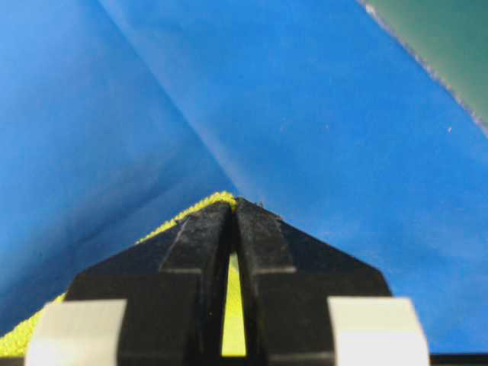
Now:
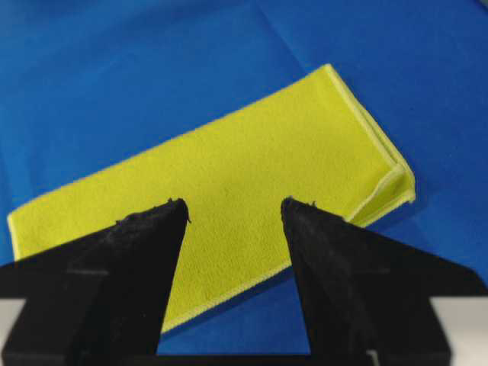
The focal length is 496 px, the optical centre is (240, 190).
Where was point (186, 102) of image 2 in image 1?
out of view
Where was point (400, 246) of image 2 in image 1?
on the gripper
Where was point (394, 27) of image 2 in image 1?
out of view
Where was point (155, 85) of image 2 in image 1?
out of view
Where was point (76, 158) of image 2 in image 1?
out of view
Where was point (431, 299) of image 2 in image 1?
on the gripper
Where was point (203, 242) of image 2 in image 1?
out of view
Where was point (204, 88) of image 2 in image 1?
out of view
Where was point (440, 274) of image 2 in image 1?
on the gripper
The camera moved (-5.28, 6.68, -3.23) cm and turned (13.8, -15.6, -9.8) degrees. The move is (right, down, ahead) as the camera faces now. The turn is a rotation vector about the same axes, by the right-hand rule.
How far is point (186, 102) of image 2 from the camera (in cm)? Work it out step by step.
Match in image 1: out of view, so can't triangulate
Depth ≈ 46.0 cm
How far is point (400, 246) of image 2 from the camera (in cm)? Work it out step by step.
Match in image 1: it moves with the camera, so can't triangulate
Depth ≈ 10.2 cm
